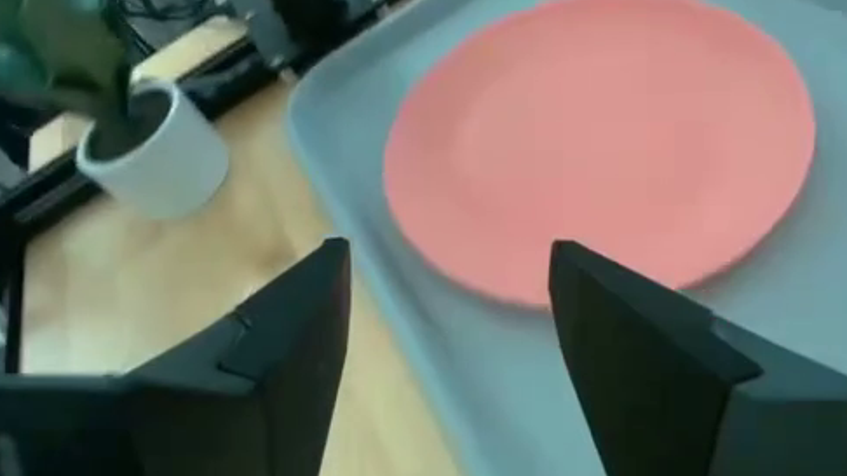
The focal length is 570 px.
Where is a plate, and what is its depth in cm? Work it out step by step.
Pixel: (603, 133)
Edges: (383, 173), (814, 118)
Size in pixels = √((814 − 383)² + (173 − 118)²) = 434 px
Actual size ≈ 25.2 cm
Distance = focal length × actual size / size in pixels = 570 × 25.2 / 434 = 33.1 cm
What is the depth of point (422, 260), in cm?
35.6
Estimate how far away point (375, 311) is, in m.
0.345
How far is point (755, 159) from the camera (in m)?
0.304
